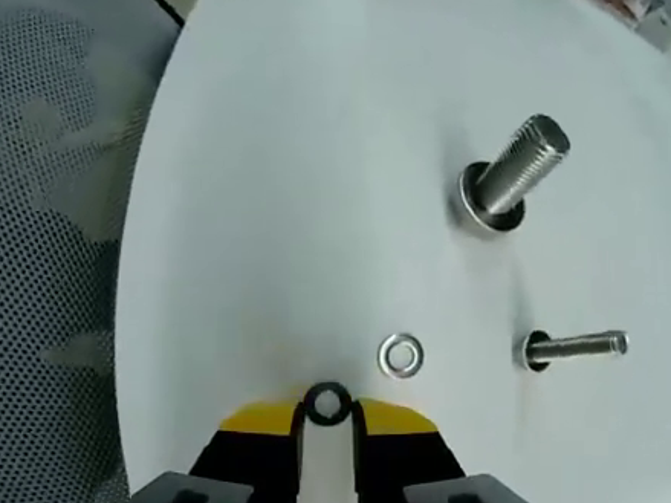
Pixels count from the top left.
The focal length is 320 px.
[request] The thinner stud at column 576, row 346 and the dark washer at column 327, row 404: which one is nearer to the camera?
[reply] the thinner stud
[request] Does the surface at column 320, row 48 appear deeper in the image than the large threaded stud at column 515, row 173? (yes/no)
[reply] yes
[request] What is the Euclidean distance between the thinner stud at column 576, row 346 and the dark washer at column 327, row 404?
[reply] roughly 10.2 centimeters
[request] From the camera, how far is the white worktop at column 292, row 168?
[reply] roughly 15.5 centimeters
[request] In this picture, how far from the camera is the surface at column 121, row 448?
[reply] roughly 11.0 centimeters
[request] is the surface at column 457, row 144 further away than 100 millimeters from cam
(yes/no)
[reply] yes
